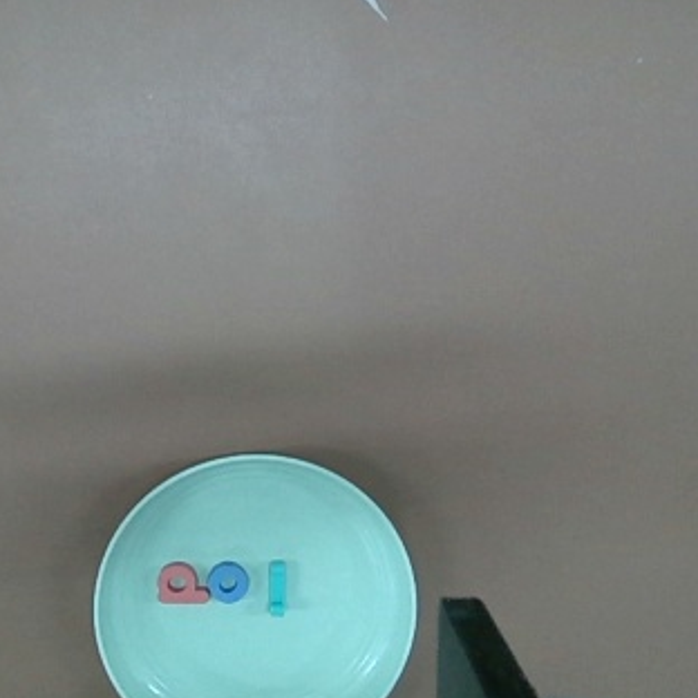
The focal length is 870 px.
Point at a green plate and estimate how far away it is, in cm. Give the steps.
Location: (244, 683)
Edges: (95, 608), (414, 608)
Span in the image = 414 - 95 = 319 px
Actual span ~ 19.8 cm
Depth = focal length * actual span / span in the image = 870 * 19.8 / 319 = 54.0 cm
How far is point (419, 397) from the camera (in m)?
0.55
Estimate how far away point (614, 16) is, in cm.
53.0
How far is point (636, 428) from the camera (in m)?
0.55
